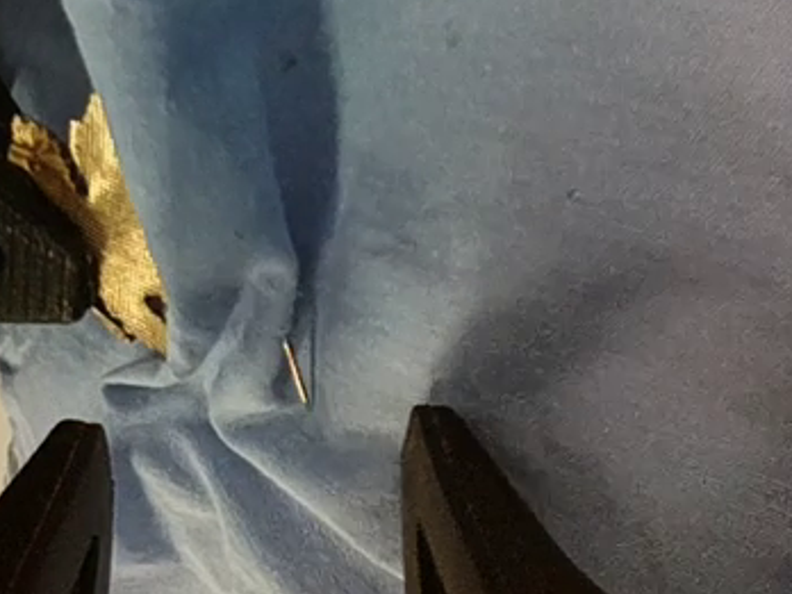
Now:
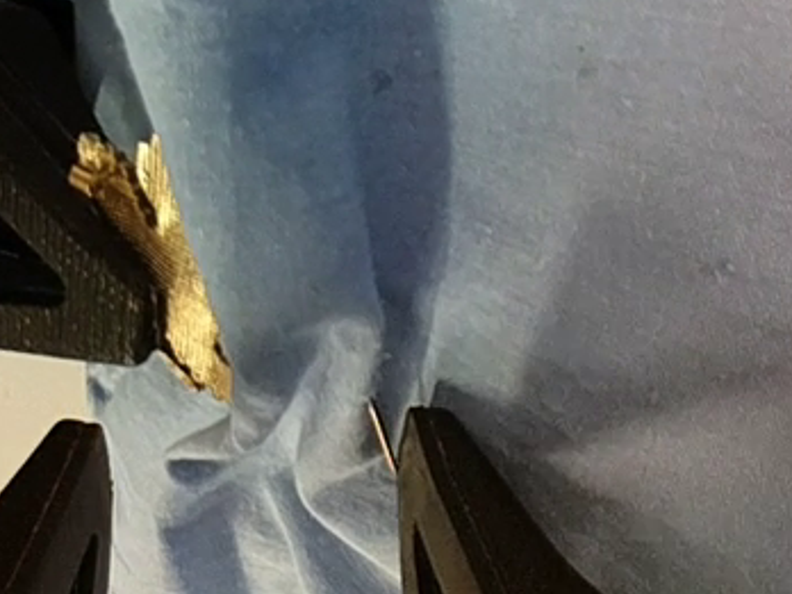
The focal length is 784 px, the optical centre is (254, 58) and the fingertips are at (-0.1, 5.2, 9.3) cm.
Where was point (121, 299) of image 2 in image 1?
[60, 261]
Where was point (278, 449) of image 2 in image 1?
[198, 389]
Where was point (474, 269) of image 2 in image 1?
[368, 216]
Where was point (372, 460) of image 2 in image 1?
[287, 394]
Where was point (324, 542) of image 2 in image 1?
[244, 479]
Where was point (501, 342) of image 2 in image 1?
[392, 278]
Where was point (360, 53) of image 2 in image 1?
[270, 38]
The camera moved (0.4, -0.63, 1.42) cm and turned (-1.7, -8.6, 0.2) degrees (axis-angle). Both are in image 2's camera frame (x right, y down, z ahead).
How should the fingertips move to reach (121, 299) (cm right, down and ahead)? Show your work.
Match in image 1: (60, 261)
Lens distortion: small
Without the rotation = (60, 261) rotated by (1.7, 8.6, -0.2) degrees = (183, 232)
Disparity in y = 232 - 299 = -67 px
Pixels from centre = 232 - 58 = 174 px
Depth = (focal length · move down - pixels from centre · move ahead) / disparity = (784 · (-0.63) - 174 · 1.42) / (-67) = (-493.92 - 247.08) / (-67) = -741 / (-67) = 11.1 cm
Right of the camera ≈ -2.0 cm
Down from the camera ≈ 3.6 cm
From the fingertips = (right, down, depth) - fingertips = (-2.0, 3.6, 11.1) - (-0.1, 5.2, 9.3) = (-1.9, -1.6, 1.8) cm
Is that point where the fingertips would close? no
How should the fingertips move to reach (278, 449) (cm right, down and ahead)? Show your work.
Match in image 1: (198, 389)
Lens distortion: too large to triangulate
Depth ≈ 11.0 cm
Right of the camera ≈ 0.4 cm
Down from the camera ≈ 6.0 cm
From the fingertips = (right, down, depth) - fingertips = (0.4, 6.0, 11.0) - (-0.1, 5.2, 9.3) = (0.5, 0.8, 1.7) cm
Is that point where the fingertips would close? maybe
